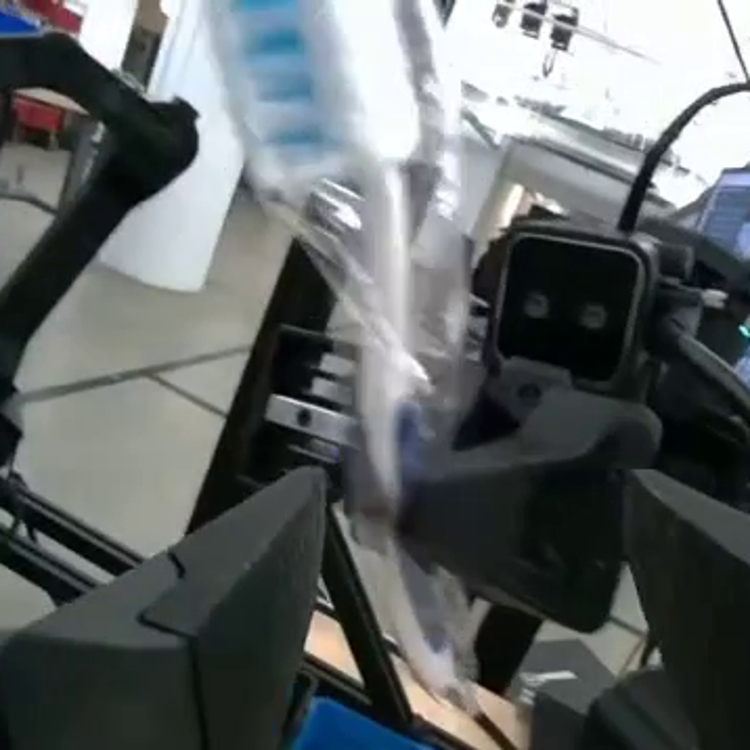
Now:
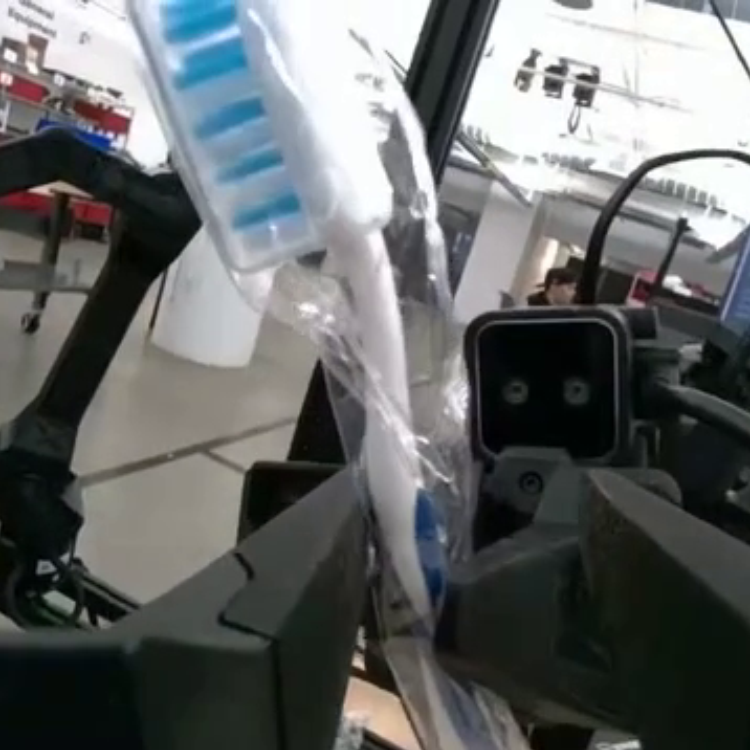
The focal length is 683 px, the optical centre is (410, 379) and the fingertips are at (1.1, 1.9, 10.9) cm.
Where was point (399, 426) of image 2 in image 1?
[393, 345]
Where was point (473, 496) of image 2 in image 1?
[465, 402]
